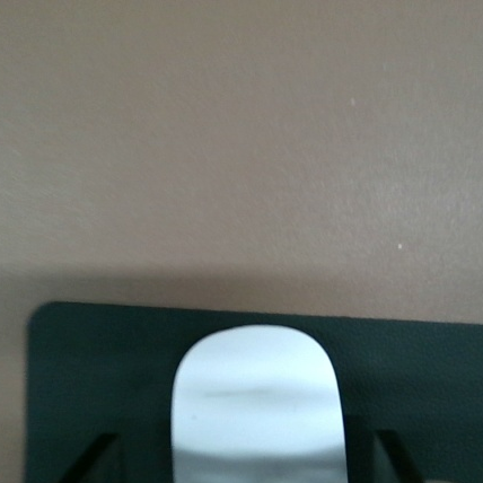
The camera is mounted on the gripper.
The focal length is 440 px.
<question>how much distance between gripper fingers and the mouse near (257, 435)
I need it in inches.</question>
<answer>0.5 inches</answer>
